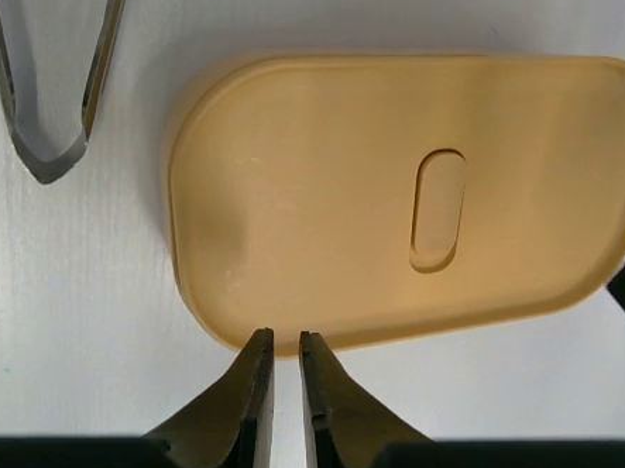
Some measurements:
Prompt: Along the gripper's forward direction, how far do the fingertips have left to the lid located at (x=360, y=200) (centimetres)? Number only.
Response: 5.6

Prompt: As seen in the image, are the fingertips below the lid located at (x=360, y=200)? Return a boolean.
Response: true

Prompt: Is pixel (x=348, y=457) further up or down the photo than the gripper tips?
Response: down

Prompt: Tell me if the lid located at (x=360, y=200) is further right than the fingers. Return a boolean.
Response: true

